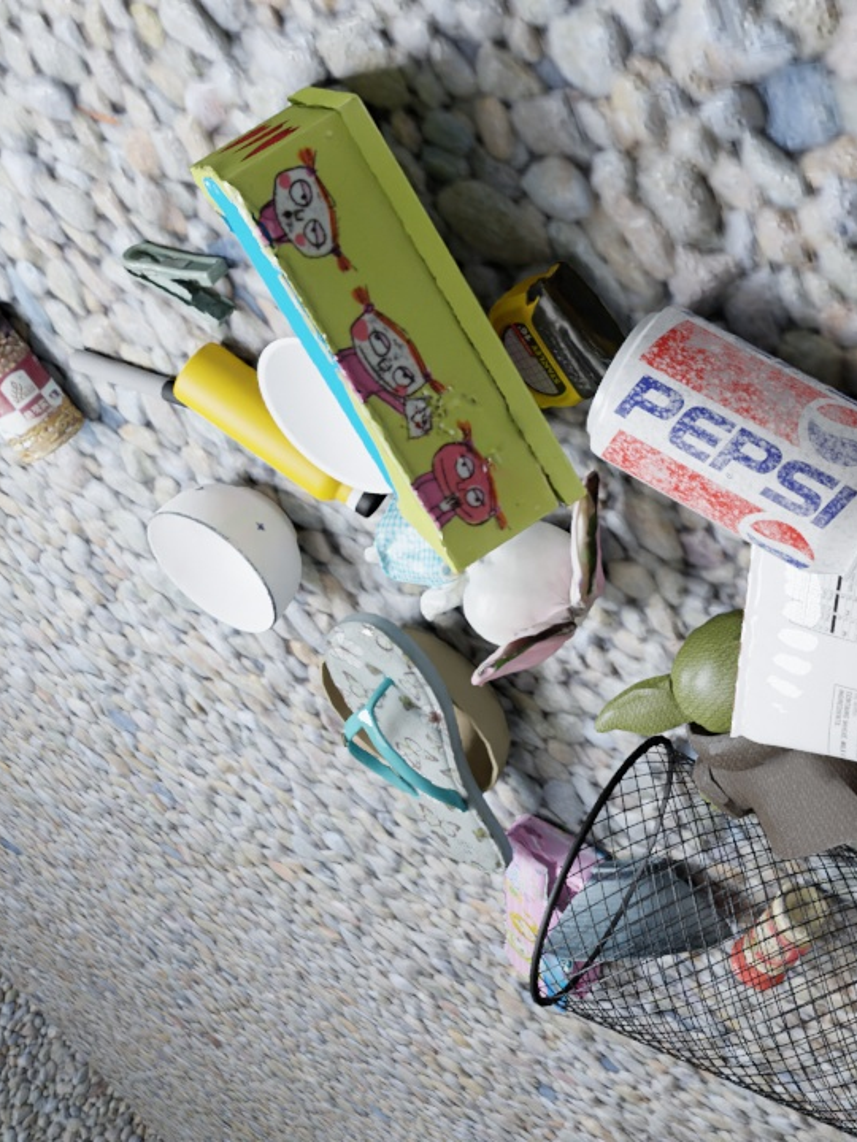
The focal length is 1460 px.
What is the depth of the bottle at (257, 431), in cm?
90.5
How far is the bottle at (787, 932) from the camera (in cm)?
100.3
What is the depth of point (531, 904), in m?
1.163
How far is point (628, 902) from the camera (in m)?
1.024
